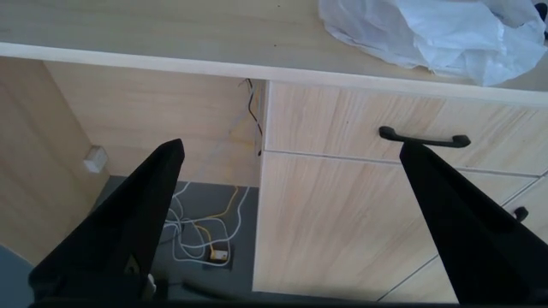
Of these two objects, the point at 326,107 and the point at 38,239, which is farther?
the point at 38,239

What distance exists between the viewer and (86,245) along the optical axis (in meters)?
0.073

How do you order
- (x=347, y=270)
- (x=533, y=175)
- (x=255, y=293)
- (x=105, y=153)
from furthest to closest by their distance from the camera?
(x=105, y=153) > (x=255, y=293) > (x=347, y=270) > (x=533, y=175)

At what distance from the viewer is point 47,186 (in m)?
0.960

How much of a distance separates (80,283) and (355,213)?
561mm

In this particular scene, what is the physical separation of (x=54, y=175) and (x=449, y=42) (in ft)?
3.856

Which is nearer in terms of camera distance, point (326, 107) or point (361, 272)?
point (326, 107)

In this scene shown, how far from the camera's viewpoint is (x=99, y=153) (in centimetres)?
114.2

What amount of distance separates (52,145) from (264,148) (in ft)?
2.907

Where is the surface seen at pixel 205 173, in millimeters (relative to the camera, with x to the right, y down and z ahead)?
(-300, 52, 1254)

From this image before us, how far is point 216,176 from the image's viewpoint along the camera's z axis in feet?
4.171

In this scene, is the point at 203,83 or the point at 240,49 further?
the point at 203,83

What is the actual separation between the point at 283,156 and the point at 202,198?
88.8cm

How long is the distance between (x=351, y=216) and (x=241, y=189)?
78.0cm

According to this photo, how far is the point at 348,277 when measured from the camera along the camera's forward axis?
856mm

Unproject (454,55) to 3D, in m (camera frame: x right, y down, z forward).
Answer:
(0.190, -0.112, 0.299)

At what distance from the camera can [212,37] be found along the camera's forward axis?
1.231 feet

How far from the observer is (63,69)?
2.925 ft

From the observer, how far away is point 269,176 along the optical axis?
500mm

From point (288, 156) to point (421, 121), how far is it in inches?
7.75

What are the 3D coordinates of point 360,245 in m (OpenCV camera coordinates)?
(0.208, 0.204, 0.692)

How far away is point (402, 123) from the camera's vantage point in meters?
0.397

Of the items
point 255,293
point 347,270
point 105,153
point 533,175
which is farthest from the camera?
point 105,153
